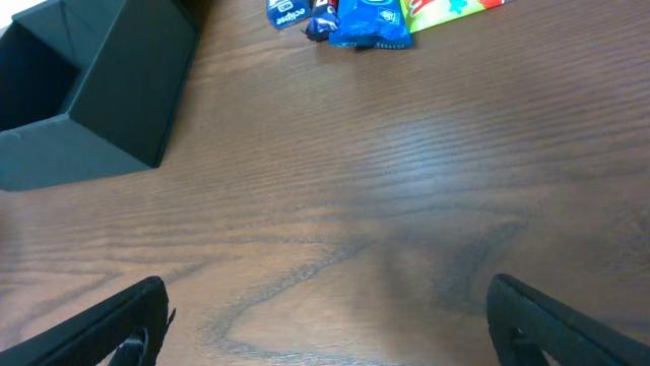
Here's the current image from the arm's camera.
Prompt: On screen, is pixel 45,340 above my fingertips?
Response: No.

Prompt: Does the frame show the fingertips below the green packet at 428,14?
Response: Yes.

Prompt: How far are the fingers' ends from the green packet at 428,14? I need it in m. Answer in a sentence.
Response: The straight-line distance between the gripper tips and the green packet at 428,14 is 0.236 m.

